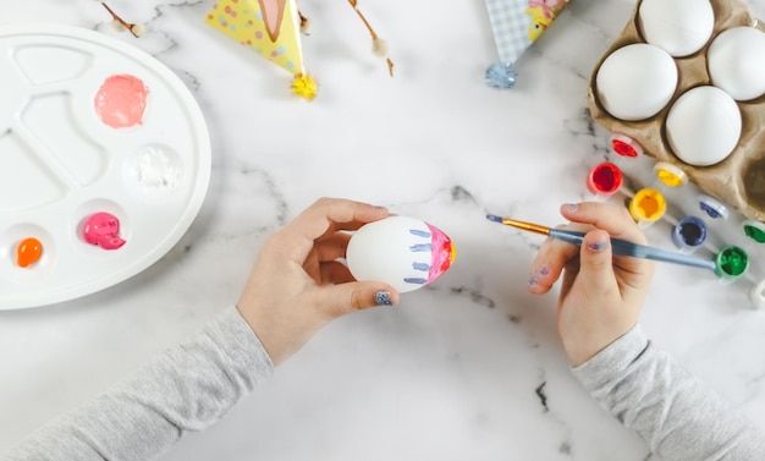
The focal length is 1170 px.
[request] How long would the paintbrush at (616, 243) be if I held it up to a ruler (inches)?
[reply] About 5 inches
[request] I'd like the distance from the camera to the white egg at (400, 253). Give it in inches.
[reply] About 24 inches
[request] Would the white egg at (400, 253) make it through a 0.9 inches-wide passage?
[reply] Nope
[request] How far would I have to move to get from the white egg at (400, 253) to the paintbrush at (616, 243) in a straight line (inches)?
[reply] About 5 inches
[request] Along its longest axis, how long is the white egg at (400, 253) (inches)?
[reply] About 2 inches
